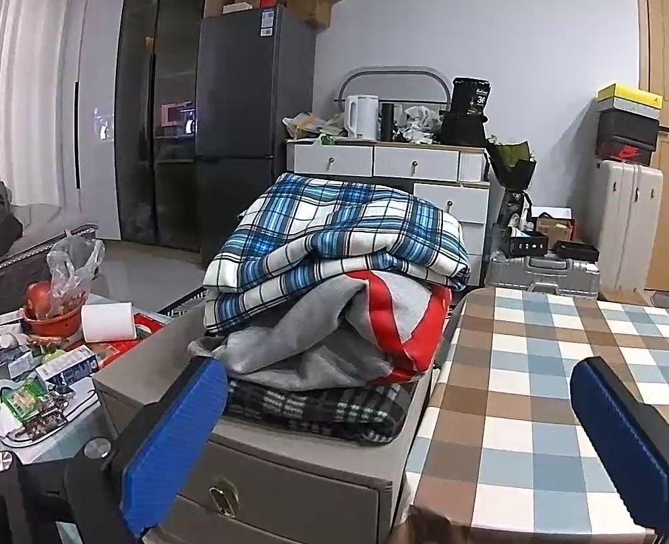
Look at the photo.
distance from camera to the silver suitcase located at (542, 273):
4.2 feet
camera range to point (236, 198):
6.0 feet
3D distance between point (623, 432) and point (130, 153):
7.6 feet
